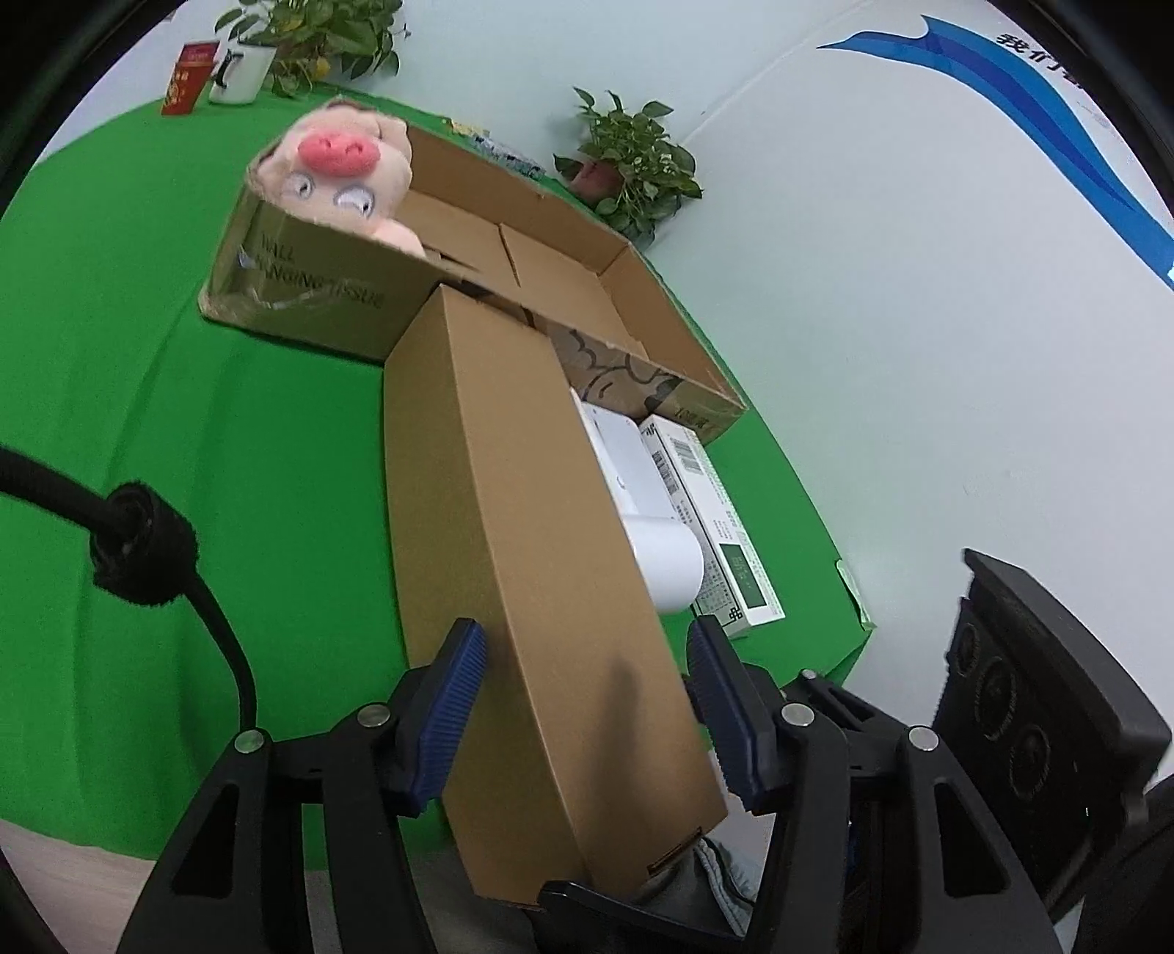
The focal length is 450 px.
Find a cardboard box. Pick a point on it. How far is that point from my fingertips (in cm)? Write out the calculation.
Where the fingertips would meet: at (585, 627), depth ≈ 13.1 cm
Cardboard box: at (580, 770), depth ≈ 10.8 cm
Ahead = object depth - fingertip depth = 10.8 - 13.1 = -2.3 cm
Right of the fingertips ≈ -0.1 cm
Down from the fingertips ≈ 3.6 cm
Distance = √(ahead² + right² + down²) = √((-2.3)² + (-0.1)² + 3.6²) = 4.3 cm
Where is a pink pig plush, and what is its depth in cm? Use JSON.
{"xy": [340, 170], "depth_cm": 15.5}
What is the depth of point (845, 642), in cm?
48.9
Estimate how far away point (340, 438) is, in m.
0.195
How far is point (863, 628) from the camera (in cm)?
57.1
